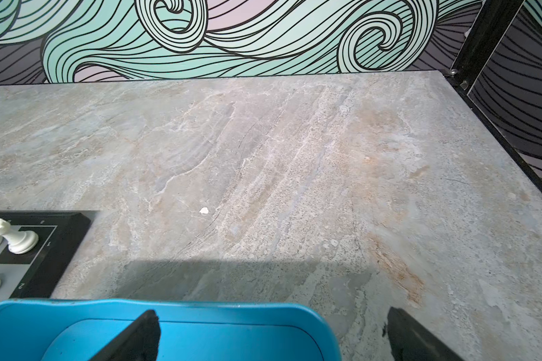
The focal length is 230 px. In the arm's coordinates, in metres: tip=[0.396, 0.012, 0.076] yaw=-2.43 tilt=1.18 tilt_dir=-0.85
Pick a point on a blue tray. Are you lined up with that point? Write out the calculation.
Blue tray: at (232, 350)
Going straight down, the gripper lands at: (272, 350)
Error right in the picture ≈ -0.026 m
Error up in the picture ≈ 0.000 m
Picture right, in the arm's axes = (cos(yaw), sin(yaw)) = (cos(-2.43), sin(-2.43)) = (-0.757, -0.653)
Picture up, in the arm's axes = (-sin(yaw), cos(yaw)) = (0.653, -0.757)
Move = error right · picture right + error up · picture up = -0.026 · (-0.757, -0.653) + 0.000 · (0.653, -0.757) = (0.020, 0.017) m
New position = tip + move = (0.396, 0.012) + (0.020, 0.017) = (0.416, 0.029) m
Distance to move = √(0.020² + 0.017²) = 0.026 m
Lined up (within 0.02 m)? 0.026 ≥ 0.02, so no
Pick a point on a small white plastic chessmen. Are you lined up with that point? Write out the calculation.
Small white plastic chessmen: at (21, 240)
Going straight down, the gripper lands at: (272, 350)
Error right in the picture ≈ -0.197 m
Error up in the picture ≈ 0.069 m
Picture right, in the arm's axes = (cos(yaw), sin(yaw)) = (cos(-2.43), sin(-2.43)) = (-0.757, -0.653)
Picture up, in the arm's axes = (-sin(yaw), cos(yaw)) = (0.653, -0.757)
Move = error right · picture right + error up · picture up = -0.197 · (-0.757, -0.653) + 0.069 · (0.653, -0.757) = (0.194, 0.076) m
New position = tip + move = (0.396, 0.012) + (0.194, 0.076) = (0.590, 0.088) m
Distance to move = √(0.194² + 0.076²) = 0.208 m
Lined up (within 0.02 m)? 0.208 ≥ 0.02, so no
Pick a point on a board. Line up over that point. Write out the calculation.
Board: at (30, 272)
Going straight down, the gripper lands at: (272, 350)
Error right in the picture ≈ -0.182 m
Error up in the picture ≈ 0.048 m
Picture right, in the arm's axes = (cos(yaw), sin(yaw)) = (cos(-2.43), sin(-2.43)) = (-0.757, -0.653)
Picture up, in the arm's axes = (-sin(yaw), cos(yaw)) = (0.653, -0.757)
Move = error right · picture right + error up · picture up = -0.182 · (-0.757, -0.653) + 0.048 · (0.653, -0.757) = (0.169, 0.083) m
New position = tip + move = (0.396, 0.012) + (0.169, 0.083) = (0.565, 0.095) m
Distance to move = √(0.169² + 0.083²) = 0.188 m
Lined up before moving (within 0.02 m)? 0.188 ≥ 0.02, so no
